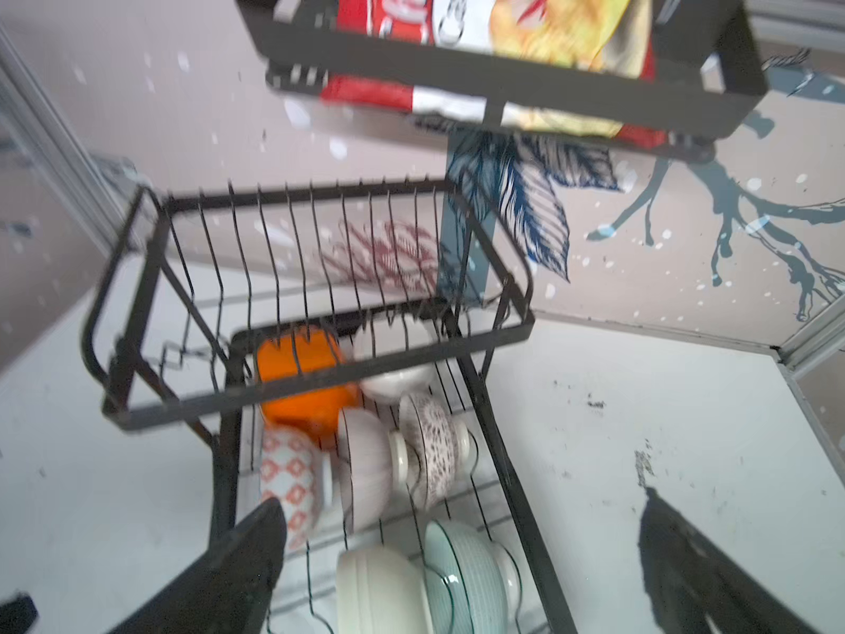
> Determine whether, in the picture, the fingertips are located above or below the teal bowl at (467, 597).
Above.
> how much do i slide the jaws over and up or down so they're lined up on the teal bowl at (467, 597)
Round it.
1 cm to the right, 22 cm down.
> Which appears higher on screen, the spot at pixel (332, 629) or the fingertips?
The fingertips.
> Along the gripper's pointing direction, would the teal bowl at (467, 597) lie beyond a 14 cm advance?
No.
